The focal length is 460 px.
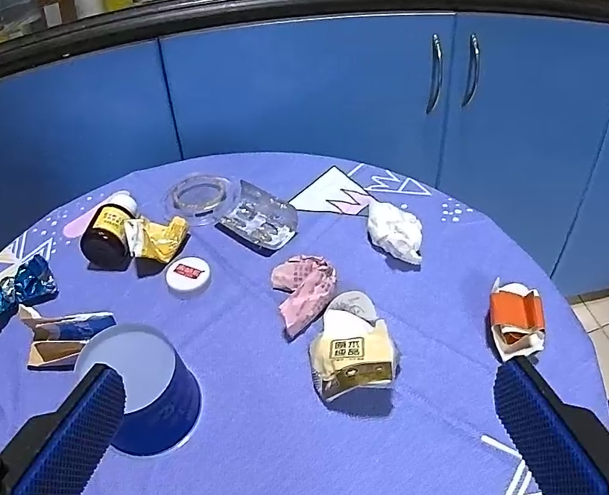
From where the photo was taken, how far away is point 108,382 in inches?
4.06

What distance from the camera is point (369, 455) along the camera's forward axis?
272 mm

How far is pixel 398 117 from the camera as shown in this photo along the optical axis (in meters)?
0.608

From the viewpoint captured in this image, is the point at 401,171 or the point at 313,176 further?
the point at 401,171

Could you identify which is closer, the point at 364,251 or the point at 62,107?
the point at 364,251

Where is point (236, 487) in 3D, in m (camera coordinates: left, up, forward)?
(0.043, -0.151, 0.258)

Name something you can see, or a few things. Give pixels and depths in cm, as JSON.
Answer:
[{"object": "torn blue-and-brown carton", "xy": [62, 334], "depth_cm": 32.6}, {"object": "blue foil wrapper", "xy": [20, 288], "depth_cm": 35.6}, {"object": "cream snack packet", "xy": [354, 352], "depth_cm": 29.8}, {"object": "orange torn box", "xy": [518, 318], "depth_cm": 31.0}, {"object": "white lid", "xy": [188, 276], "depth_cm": 37.8}, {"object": "yellow wrapper", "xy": [157, 236], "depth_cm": 41.3}]

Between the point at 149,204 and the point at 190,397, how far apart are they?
25.0cm

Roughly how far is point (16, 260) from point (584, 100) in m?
0.859

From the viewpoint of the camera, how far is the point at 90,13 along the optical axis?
466mm

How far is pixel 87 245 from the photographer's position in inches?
14.96

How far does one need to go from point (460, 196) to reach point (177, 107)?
1.552 feet

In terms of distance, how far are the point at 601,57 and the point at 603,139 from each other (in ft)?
0.596

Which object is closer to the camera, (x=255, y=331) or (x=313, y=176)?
(x=255, y=331)

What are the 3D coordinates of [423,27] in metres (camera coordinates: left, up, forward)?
(-0.151, 0.278, 0.522)

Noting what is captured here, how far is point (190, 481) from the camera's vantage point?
260 mm

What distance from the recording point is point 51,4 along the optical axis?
1.912 ft

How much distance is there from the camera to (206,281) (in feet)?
1.234
